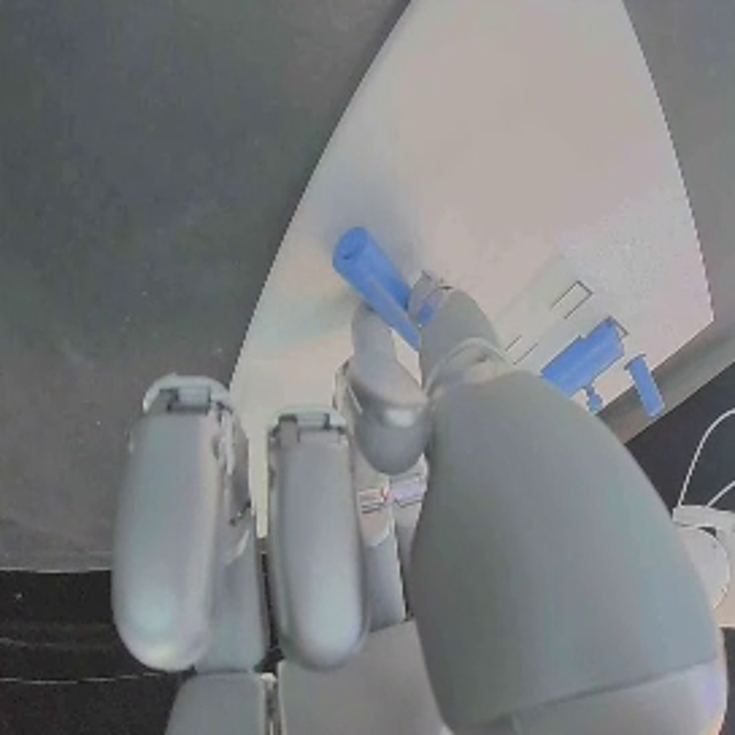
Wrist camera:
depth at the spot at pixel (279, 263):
0.123 m.
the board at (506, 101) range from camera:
0.093 m.
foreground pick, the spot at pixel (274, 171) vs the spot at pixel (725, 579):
The spot at pixel (274, 171).
